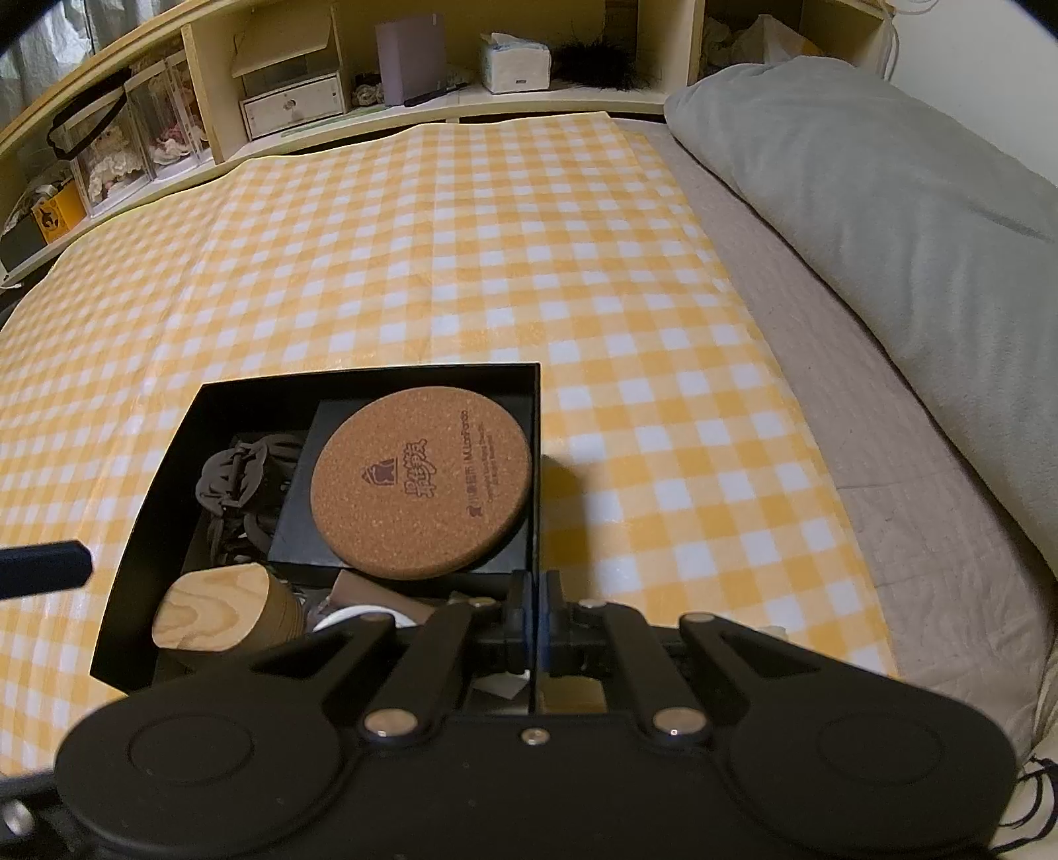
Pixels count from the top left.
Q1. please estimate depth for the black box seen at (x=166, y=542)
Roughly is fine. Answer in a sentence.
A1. From where the picture was taken, the black box seen at (x=166, y=542) is about 8 inches away.

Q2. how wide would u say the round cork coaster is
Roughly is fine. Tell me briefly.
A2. Width-wise, the round cork coaster comes in at 4 inches.

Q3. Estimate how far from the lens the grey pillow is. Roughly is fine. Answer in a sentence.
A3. The range from the camera to the grey pillow is 10 inches.

